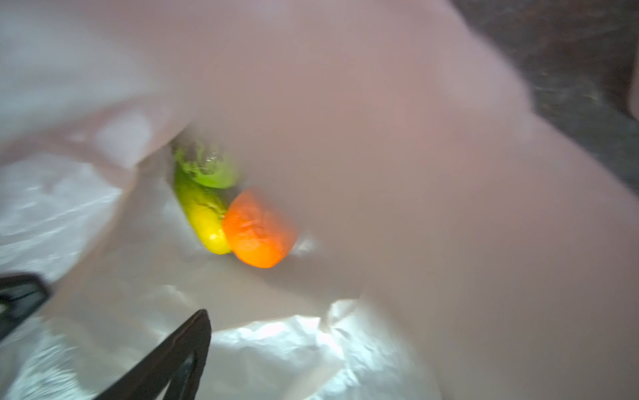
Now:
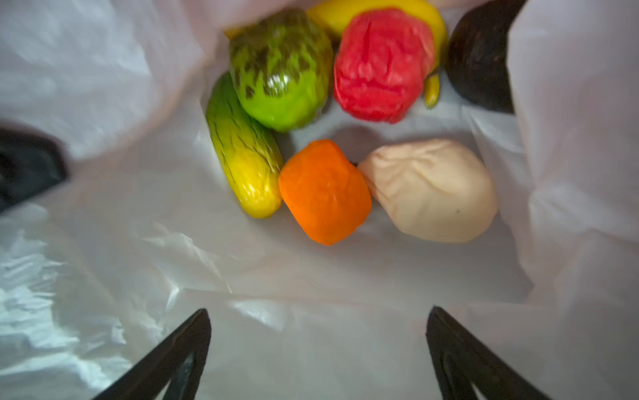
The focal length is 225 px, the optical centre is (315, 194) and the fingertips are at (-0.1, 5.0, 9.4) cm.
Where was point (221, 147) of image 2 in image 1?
[184, 207]
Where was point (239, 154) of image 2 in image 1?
[196, 210]
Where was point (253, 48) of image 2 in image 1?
[184, 145]
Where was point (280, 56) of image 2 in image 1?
[204, 147]
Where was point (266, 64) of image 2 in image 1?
[196, 155]
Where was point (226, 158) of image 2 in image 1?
[189, 215]
